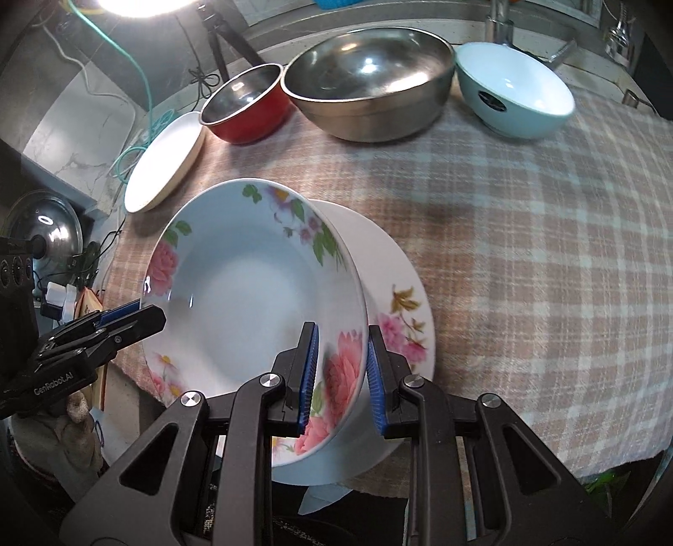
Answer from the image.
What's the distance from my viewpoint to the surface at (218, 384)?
157 millimeters.
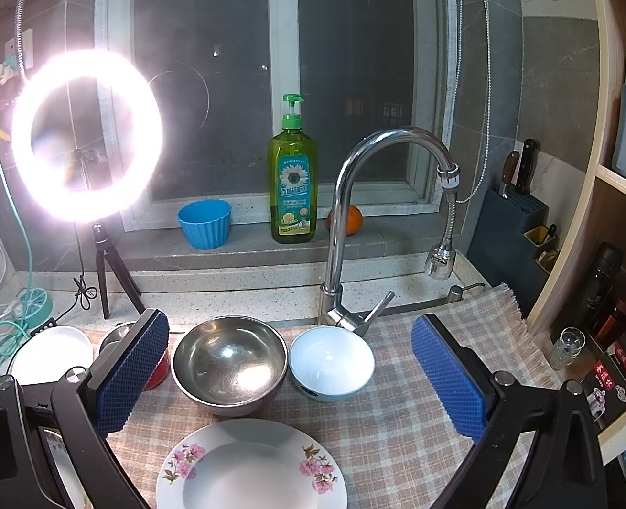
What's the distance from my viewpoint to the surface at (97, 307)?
505 millimeters.
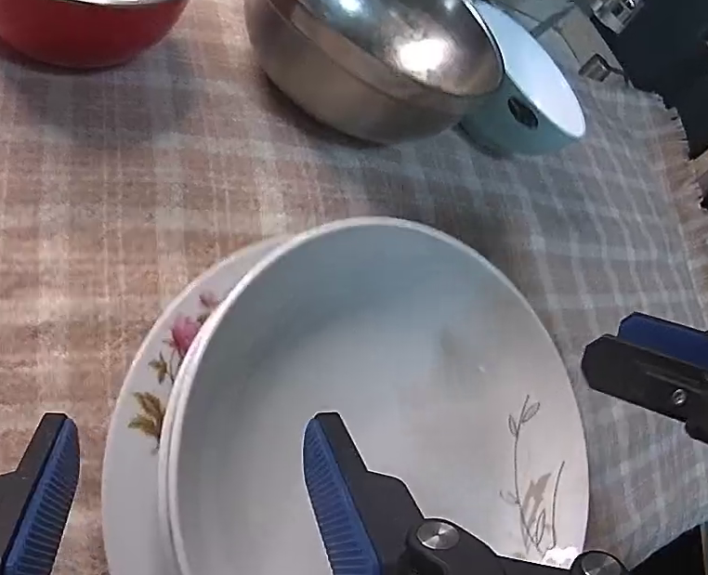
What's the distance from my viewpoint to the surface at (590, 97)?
563 millimeters.
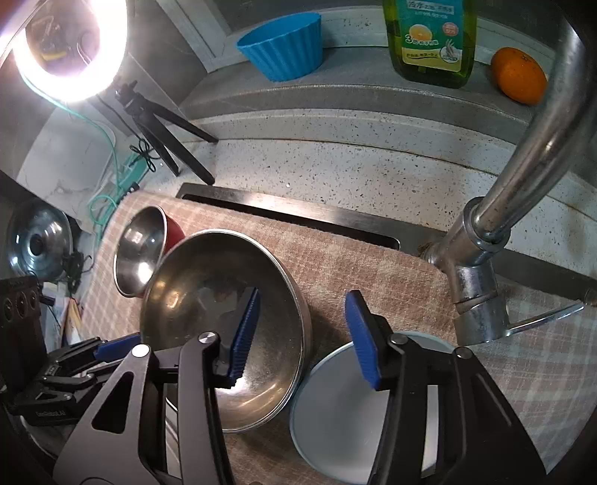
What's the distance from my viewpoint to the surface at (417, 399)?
46 millimeters.
